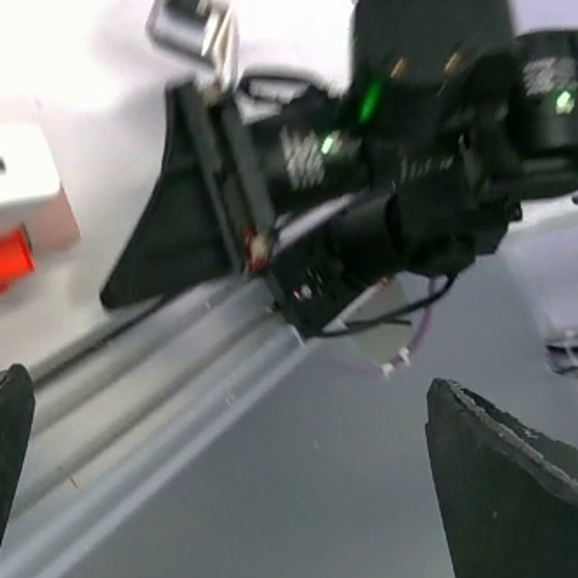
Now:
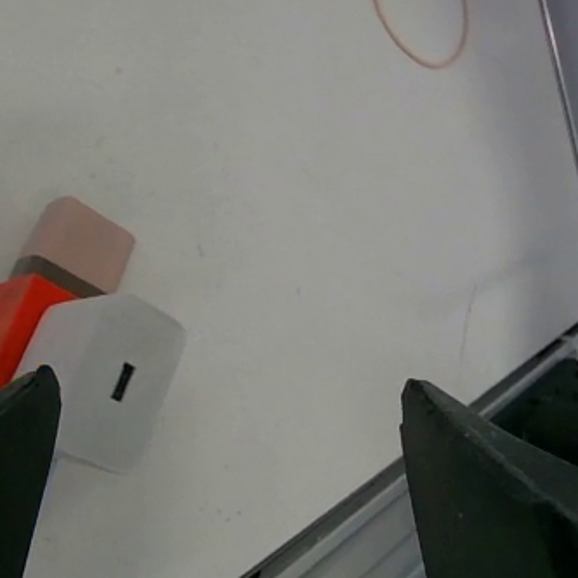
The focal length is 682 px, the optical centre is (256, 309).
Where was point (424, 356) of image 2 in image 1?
hidden
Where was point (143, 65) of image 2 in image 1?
out of view
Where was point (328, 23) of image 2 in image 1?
out of view
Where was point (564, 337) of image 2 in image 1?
hidden
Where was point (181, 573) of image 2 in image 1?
out of view
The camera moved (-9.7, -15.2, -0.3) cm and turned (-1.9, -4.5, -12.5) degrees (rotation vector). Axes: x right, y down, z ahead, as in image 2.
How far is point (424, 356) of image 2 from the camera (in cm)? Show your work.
Match in image 1: hidden, so can't triangulate
Depth by eye ≈ 49.8 cm
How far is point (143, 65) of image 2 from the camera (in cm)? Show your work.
Match in image 1: out of view, so can't triangulate
Depth by eye ≈ 36.4 cm
